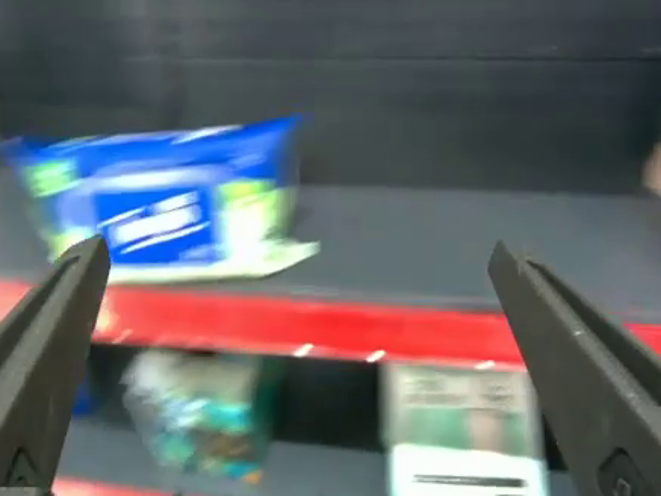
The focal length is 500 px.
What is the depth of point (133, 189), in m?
0.338
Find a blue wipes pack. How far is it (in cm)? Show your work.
Pixel: (180, 192)
Endpoints: (155, 132), (167, 280)
Size in the image = √((167 − 155)² + (280 − 132)²) = 148 px
True size ≈ 10.3 cm
Distance from the camera = focal length × true size ÷ size in the image = 500 × 10.3 ÷ 148 = 34.8 cm
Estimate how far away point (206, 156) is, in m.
0.331
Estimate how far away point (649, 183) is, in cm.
42.9
